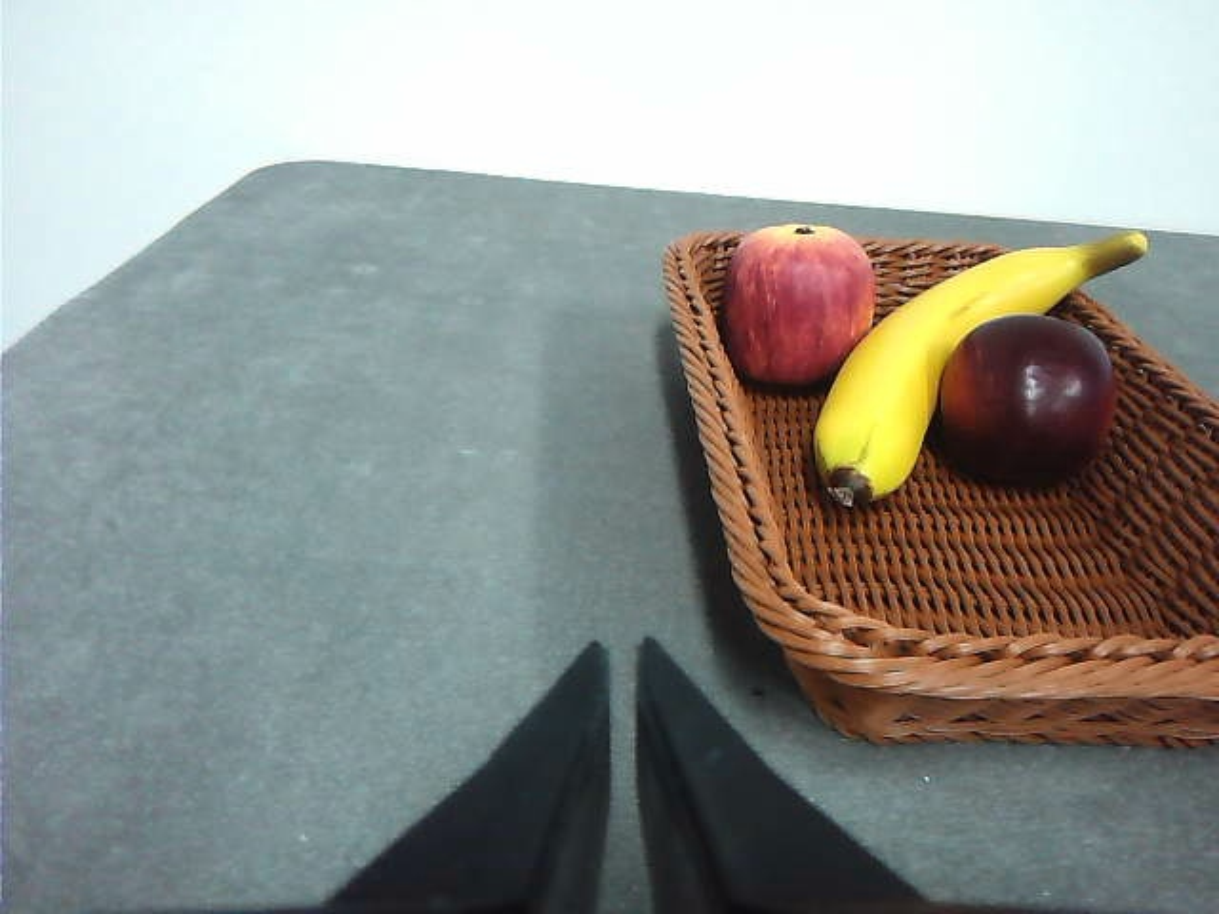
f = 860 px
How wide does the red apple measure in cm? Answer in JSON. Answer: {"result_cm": 6.7}
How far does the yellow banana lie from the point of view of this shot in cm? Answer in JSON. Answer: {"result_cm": 36.2}
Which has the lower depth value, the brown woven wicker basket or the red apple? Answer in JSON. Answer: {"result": "brown woven wicker basket"}
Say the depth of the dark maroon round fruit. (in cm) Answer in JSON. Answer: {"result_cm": 32.5}
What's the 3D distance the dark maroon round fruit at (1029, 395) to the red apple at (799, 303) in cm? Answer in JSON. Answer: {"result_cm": 10.0}
